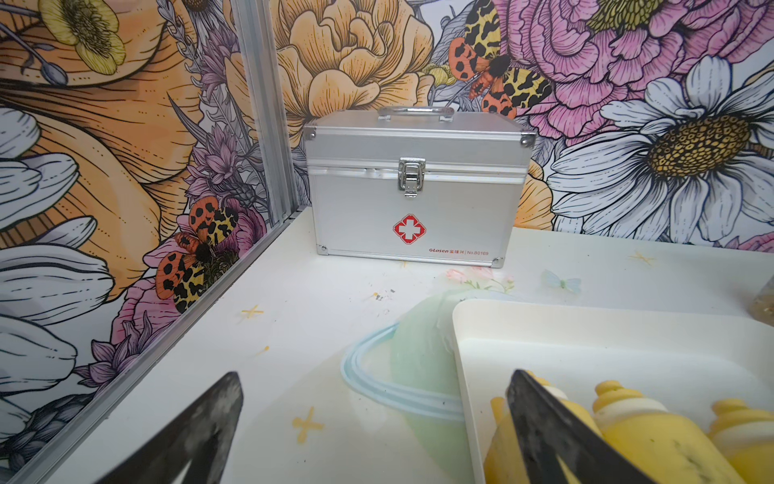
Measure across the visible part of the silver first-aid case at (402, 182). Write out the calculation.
Physical span: about 24.4 cm
Endpoints: (308, 175), (521, 191)
Span in pixels = sqrt((521 - 308)^2 + (191 - 175)^2) = 214 px
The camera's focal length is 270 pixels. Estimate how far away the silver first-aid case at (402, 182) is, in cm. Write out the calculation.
Distance from the camera = focal length * physical span / span in pixels = 270 * 24.4 / 214 = 30.8 cm
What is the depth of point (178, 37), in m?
0.313
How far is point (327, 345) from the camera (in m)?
0.257
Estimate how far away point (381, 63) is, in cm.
41.1
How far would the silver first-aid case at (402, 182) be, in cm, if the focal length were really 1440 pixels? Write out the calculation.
Distance from the camera = focal length * physical span / span in pixels = 1440 * 24.4 / 214 = 164.2 cm
